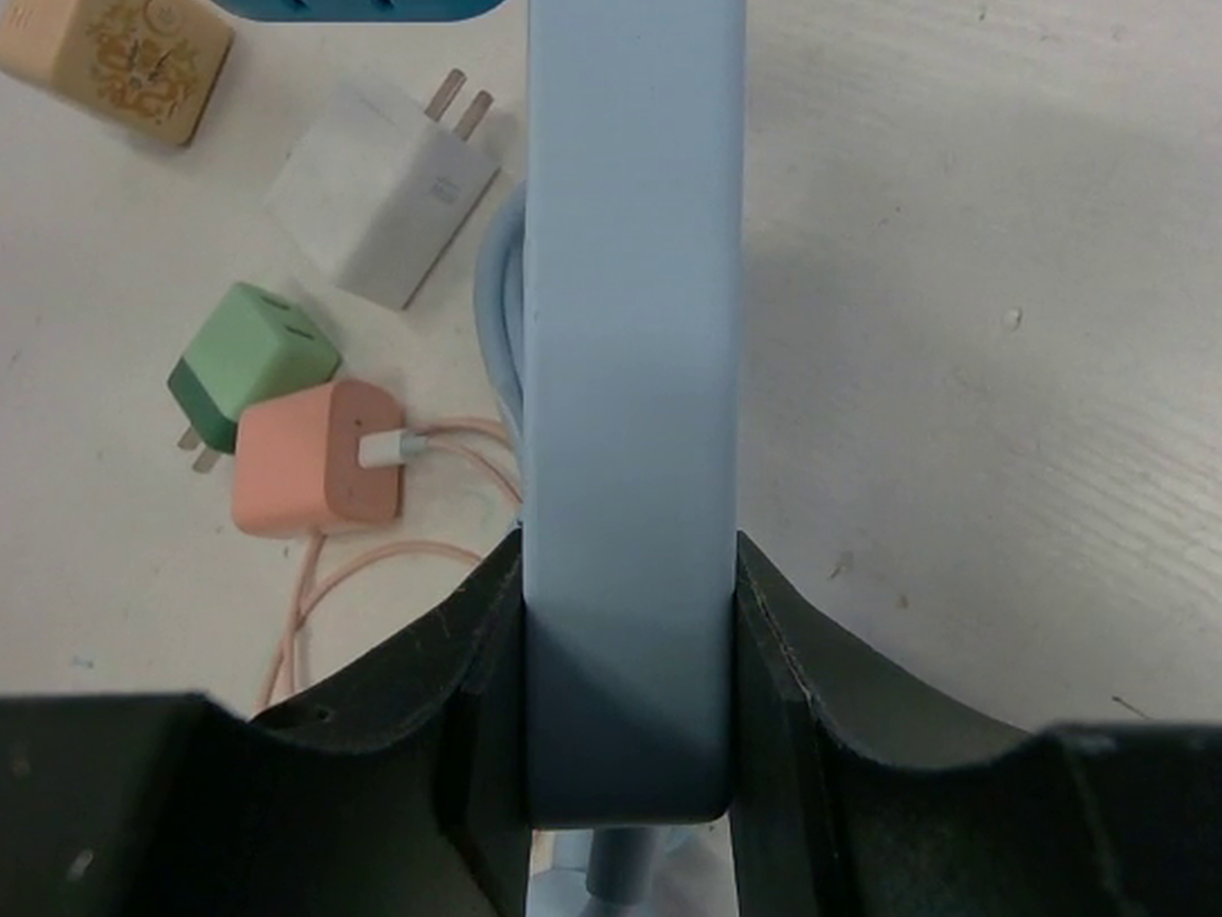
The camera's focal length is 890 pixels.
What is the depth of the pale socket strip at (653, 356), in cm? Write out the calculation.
Real size: about 2.6 cm
Edge pixels: (522, 353), (737, 358)
Size in the image = sqrt((737 - 522)^2 + (358 - 353)^2) = 215 px
Depth = focal length * real size / size in the image = 890 * 2.6 / 215 = 10.8 cm
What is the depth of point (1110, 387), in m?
0.179
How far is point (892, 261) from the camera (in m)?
0.206
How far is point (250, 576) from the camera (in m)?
0.297
